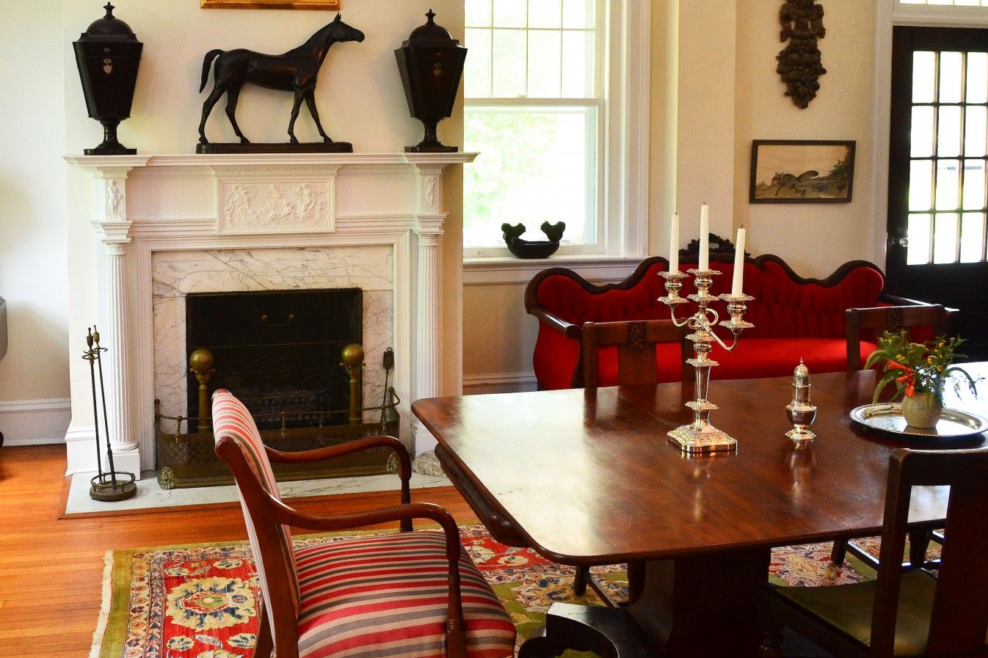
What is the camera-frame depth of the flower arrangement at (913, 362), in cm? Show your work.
Edge pixels: (873, 394), (975, 387)
True size across the line of sight ~ 24.9 cm
Apparent size = sqrt((975 - 873)**2 + (394 - 387)**2) = 102 px
Focal length ~ 1050 px
Depth = focal length * true size / apparent size = 1050 * 24.9 / 102 = 256.3 cm
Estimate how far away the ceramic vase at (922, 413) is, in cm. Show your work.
Edge pixels: (901, 411), (942, 411)
True size across the line of sight ~ 10.0 cm
Apparent size = 942 - 901 = 41 px
Depth = focal length * true size / apparent size = 1050 * 10.0 / 41 = 256.1 cm
